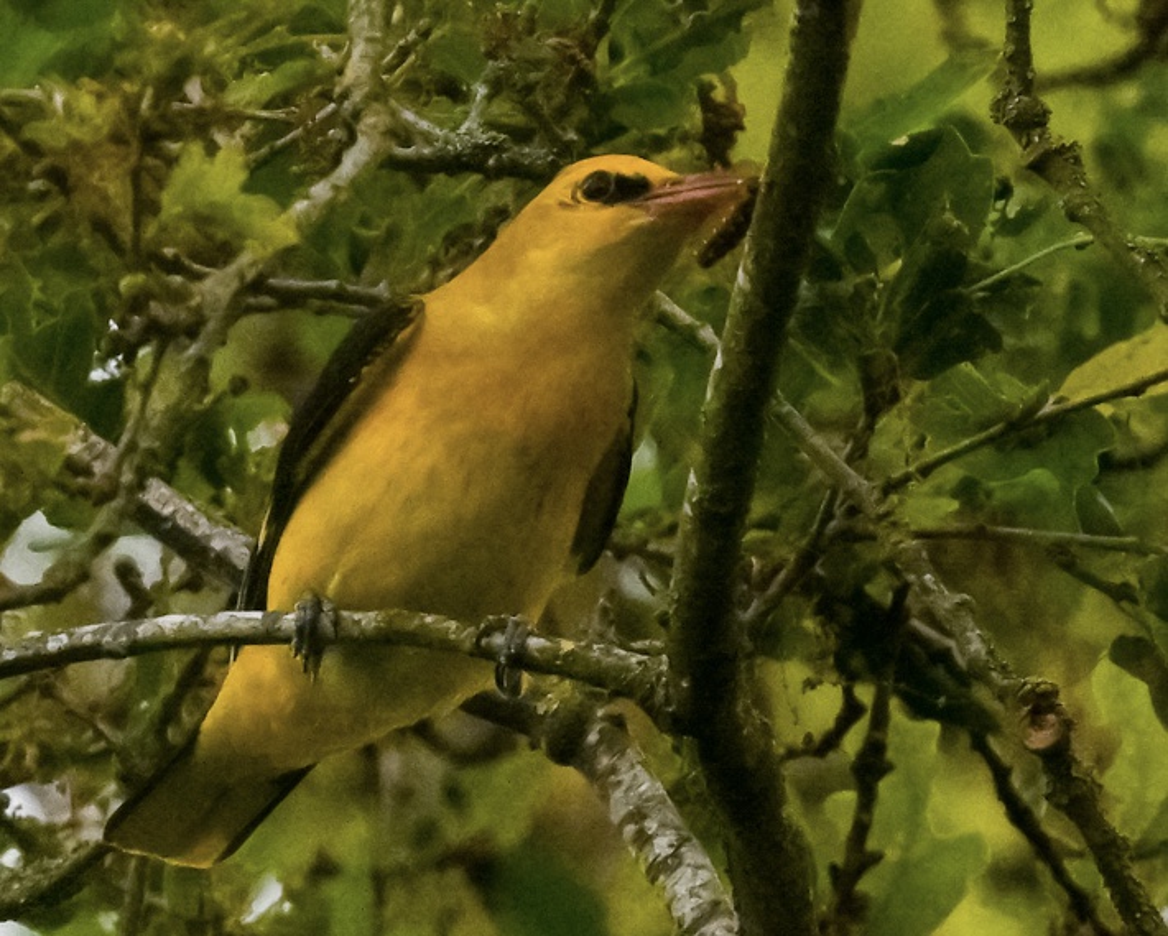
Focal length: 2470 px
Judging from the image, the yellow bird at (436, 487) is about 215 mm long.
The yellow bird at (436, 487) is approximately 78 mm in width.
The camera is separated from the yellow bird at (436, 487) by 615 mm.
